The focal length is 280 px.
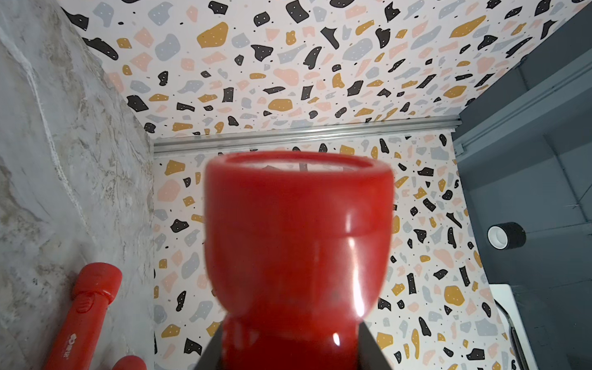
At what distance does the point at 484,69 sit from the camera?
2.372ft

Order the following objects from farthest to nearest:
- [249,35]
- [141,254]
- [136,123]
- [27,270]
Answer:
[136,123] → [141,254] → [249,35] → [27,270]

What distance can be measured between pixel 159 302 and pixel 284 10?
638mm

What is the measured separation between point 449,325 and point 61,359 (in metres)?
0.872

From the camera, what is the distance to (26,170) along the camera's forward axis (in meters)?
0.256

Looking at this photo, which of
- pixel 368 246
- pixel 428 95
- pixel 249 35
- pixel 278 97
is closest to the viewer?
pixel 368 246

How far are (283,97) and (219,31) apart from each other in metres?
0.233

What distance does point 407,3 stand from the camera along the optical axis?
484 mm

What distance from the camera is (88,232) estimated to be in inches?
14.00

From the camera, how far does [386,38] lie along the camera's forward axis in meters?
0.550

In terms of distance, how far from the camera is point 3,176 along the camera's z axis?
0.751ft

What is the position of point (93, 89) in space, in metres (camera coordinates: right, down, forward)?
(-0.303, -0.133, 0.399)

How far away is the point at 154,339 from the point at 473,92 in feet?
3.424

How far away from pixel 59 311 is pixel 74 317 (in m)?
0.019

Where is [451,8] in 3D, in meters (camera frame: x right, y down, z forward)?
(0.287, -0.308, 0.513)

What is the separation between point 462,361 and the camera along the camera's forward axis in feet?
2.556

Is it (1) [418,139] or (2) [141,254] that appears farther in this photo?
(1) [418,139]

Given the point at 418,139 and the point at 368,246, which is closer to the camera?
the point at 368,246

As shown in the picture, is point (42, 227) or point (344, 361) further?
point (42, 227)

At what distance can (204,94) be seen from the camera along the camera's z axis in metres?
0.593

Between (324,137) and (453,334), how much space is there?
63.0 centimetres

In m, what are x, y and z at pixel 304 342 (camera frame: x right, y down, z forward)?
(0.002, 0.034, 0.065)

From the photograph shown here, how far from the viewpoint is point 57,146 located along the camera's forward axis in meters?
0.306
